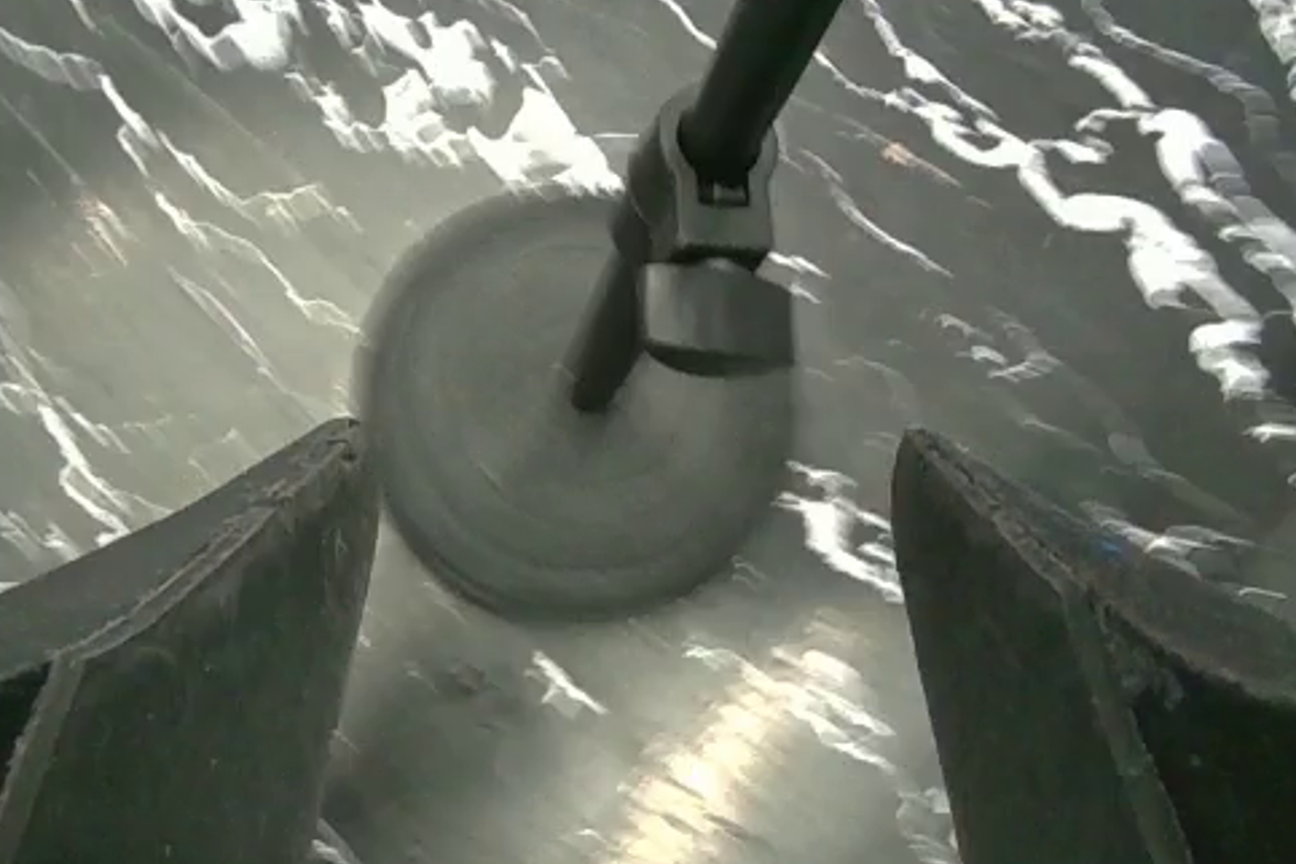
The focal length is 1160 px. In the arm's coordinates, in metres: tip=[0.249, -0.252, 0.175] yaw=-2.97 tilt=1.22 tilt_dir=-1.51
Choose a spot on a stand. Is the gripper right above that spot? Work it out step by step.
Stand: at (580, 465)
Spot straight below the gripper: (455, 576)
Offset right in the picture: about 0.033 m
Offset up in the picture: about 0.031 m
Picture right, in the arm's axes = (cos(yaw), sin(yaw)) = (cos(-2.97), sin(-2.97)) = (-0.985, -0.171)
Picture up, in the arm's axes = (-sin(yaw), cos(yaw)) = (0.171, -0.985)
Move = offset right * picture right + offset up * picture up = 0.033 * (-0.985, -0.171) + 0.031 * (0.171, -0.985) = (-0.027, -0.036) m
Target = tip + move = (0.249, -0.252) + (-0.027, -0.036) = (0.222, -0.288) m
Distance to move = sqrt((-0.027)^2 + (-0.036)^2) = 0.045 m
Lined up (within 0.02 m)? 0.045 >= 0.02, so no
